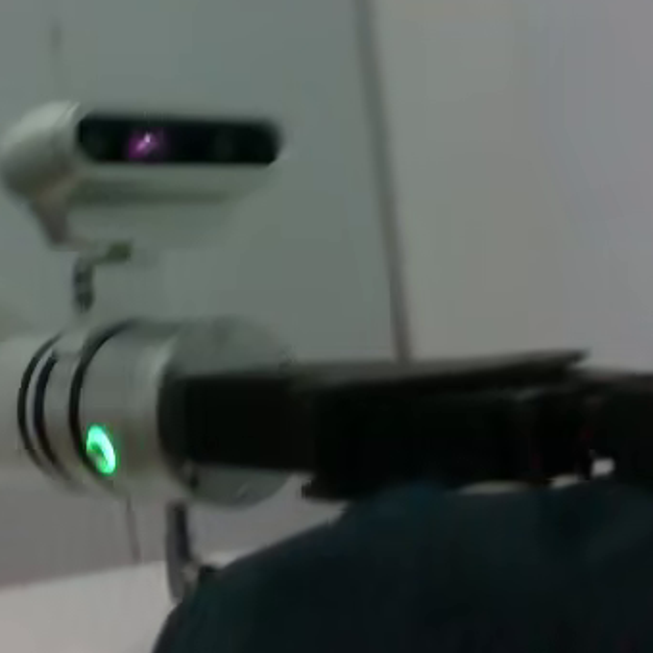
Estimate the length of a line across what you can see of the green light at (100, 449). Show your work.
True size ≈ 1.6 cm
Endpoints: (92, 425), (109, 474)
Size in pixels = √((109 - 92)² + (474 - 425)²) = 52 px
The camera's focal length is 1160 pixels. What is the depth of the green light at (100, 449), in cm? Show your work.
Distance from the camera = focal length · true size / size in pixels = 1160 · 1.6 / 52 = 35.7 cm
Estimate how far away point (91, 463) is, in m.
0.36
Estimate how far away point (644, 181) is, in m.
0.83
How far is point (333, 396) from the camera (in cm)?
28.2
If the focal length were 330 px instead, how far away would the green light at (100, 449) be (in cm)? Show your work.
Distance from the camera = focal length · true size / size in pixels = 330 · 1.6 / 52 = 10.2 cm
